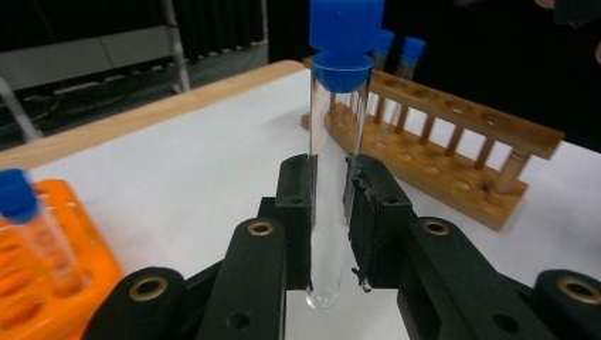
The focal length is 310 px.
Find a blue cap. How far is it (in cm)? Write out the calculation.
Pixel: (17, 194)
Edges: (19, 169), (19, 223)
Size in pixels = 223 - 169 = 54 px
Actual size ≈ 2.3 cm
Depth = focal length * actual size / size in pixels = 310 * 2.3 / 54 = 13.2 cm
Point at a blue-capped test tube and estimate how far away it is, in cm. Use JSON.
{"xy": [345, 19], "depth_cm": 5.7}
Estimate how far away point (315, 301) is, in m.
0.10
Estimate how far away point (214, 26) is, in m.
2.18
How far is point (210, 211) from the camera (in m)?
0.27
